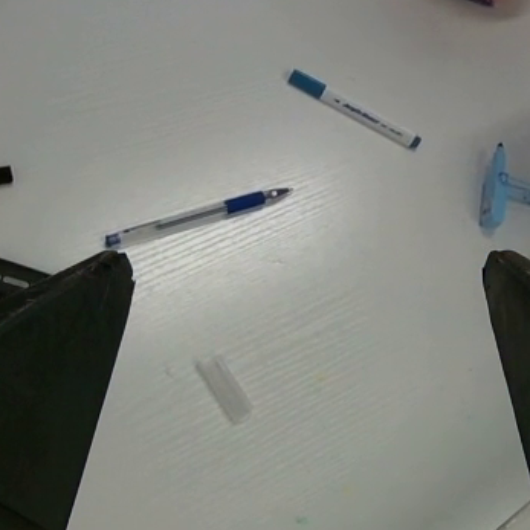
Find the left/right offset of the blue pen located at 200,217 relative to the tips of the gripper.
0.083 m to the left
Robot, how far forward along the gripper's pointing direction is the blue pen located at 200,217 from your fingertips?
~0.170 m
